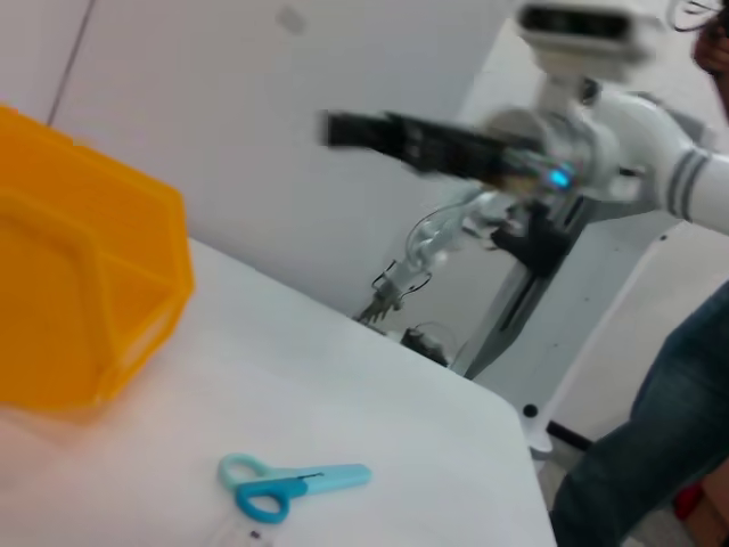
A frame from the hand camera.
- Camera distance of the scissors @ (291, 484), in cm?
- About 43.2 cm from the camera.
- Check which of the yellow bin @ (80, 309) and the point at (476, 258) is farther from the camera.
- The point at (476, 258) is the farther one.
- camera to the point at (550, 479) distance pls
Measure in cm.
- 258.0 cm, roughly.
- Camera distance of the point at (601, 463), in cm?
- It's 144.3 cm away.
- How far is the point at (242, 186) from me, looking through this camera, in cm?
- Maybe 79.7 cm.
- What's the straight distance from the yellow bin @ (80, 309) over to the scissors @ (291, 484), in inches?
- About 6.6 in, straight-line.
